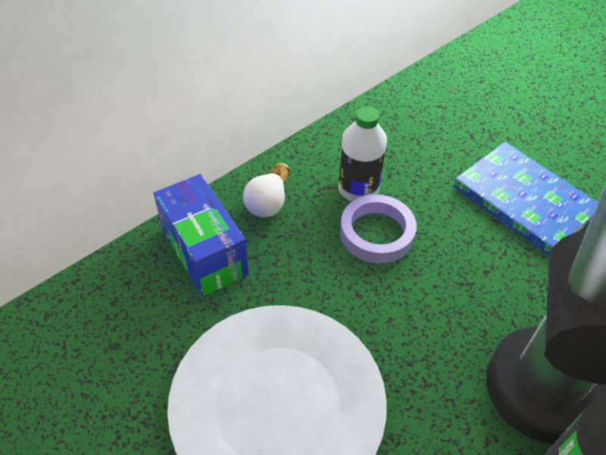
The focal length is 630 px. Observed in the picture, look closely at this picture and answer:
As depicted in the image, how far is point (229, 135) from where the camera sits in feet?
3.991

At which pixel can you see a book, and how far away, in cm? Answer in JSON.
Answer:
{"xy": [526, 197], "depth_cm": 90.1}

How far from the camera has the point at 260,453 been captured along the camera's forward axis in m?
0.681

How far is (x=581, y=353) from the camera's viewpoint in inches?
22.32

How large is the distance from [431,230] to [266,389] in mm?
331

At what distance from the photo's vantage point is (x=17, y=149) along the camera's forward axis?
2.982ft

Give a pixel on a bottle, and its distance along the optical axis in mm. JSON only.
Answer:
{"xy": [362, 155], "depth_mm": 842}

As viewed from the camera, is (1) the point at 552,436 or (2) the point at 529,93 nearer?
(1) the point at 552,436

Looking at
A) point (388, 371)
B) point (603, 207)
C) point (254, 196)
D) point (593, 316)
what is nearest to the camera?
point (603, 207)

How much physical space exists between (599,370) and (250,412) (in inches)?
14.46

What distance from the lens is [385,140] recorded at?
853 mm

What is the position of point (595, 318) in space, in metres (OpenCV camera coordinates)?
(0.250, 0.078, 0.534)

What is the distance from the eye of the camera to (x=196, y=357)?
0.740m

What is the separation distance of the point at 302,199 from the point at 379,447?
1.227 ft

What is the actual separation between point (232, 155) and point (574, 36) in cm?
69.7

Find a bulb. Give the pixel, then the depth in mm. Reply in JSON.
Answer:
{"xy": [267, 192], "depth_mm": 854}

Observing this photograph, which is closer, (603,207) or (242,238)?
(603,207)

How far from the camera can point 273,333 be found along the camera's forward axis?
0.767 meters

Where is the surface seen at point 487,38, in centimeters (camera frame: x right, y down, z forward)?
(34.8, -35.7, 117.9)

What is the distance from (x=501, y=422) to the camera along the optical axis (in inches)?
28.01

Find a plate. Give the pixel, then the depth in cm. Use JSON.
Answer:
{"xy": [277, 388], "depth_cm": 72.8}
